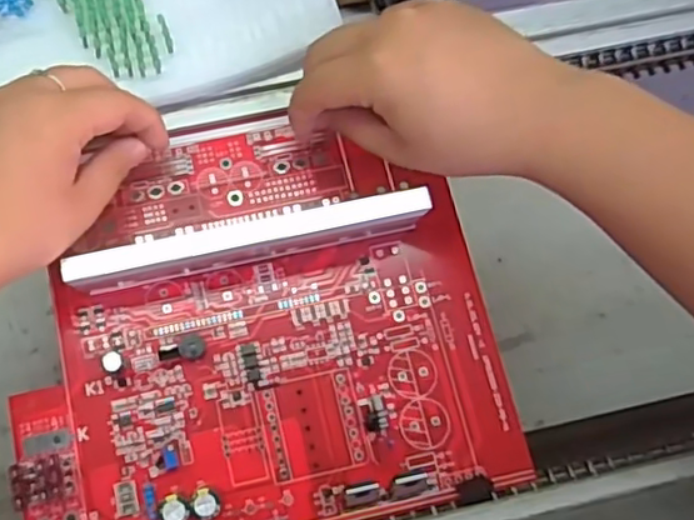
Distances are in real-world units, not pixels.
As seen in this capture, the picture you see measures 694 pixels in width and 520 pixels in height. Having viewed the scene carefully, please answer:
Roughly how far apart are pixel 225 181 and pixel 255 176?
0.015m

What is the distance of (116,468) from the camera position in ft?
1.077

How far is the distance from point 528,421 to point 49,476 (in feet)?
0.941

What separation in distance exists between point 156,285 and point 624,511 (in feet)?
0.762

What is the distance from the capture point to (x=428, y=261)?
0.369 meters

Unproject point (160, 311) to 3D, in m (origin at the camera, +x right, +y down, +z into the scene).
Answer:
(-0.088, 0.025, 0.346)

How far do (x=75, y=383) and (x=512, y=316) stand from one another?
0.277m

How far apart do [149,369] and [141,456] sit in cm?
3.9

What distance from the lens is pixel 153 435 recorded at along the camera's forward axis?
333 mm

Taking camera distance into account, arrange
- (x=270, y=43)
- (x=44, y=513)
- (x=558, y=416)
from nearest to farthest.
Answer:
1. (x=44, y=513)
2. (x=270, y=43)
3. (x=558, y=416)

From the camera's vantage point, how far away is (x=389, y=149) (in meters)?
0.320

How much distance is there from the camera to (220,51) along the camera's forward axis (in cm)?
35.5

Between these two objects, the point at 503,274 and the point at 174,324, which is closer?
the point at 174,324

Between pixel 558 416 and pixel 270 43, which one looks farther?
pixel 558 416

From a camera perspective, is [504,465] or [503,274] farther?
[503,274]

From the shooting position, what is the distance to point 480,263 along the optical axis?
492 mm

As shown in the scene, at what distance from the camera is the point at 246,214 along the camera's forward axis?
363 mm

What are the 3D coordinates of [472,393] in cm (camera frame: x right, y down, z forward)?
(5.7, 6.1, 35.8)

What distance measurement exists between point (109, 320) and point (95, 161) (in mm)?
77

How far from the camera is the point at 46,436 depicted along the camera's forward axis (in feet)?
1.071

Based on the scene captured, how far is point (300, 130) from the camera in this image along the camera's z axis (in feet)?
1.140

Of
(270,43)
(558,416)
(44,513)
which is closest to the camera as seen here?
(44,513)

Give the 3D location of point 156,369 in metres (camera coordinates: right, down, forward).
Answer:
(-0.088, 0.051, 0.340)
